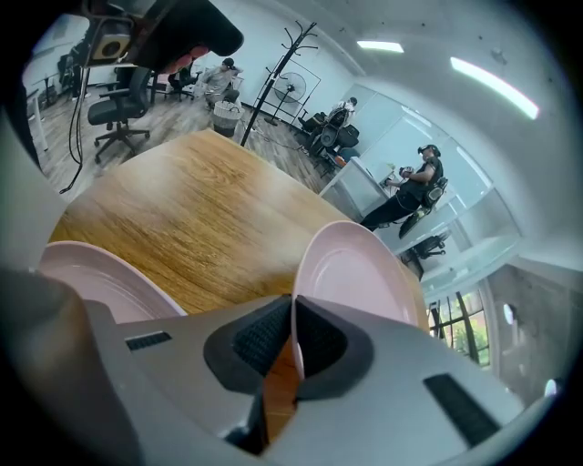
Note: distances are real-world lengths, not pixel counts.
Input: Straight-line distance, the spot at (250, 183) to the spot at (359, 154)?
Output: 3.4 m
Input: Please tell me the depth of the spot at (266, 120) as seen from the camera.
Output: 3.1 m
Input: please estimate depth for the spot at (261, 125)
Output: 2.7 m
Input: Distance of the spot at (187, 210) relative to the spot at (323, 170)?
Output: 3.2 m
